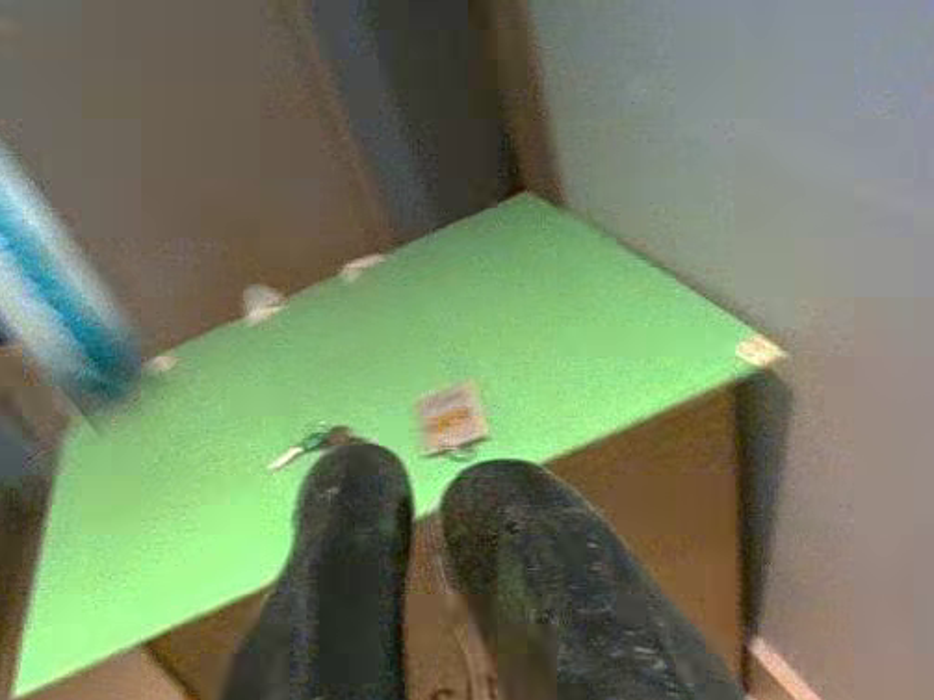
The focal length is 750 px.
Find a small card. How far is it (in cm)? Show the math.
Pixel: (452, 413)
Edge pixels: (421, 428), (482, 412)
Apparent size = sqrt((482 - 421)^2 + (428 - 412)^2) = 63 px
Physical size ≈ 5.0 cm
Distance from the camera = focal length * physical size / apparent size = 750 * 5.0 / 63 = 59.5 cm
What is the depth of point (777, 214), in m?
0.49
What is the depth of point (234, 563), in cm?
57.5
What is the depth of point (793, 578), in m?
0.67
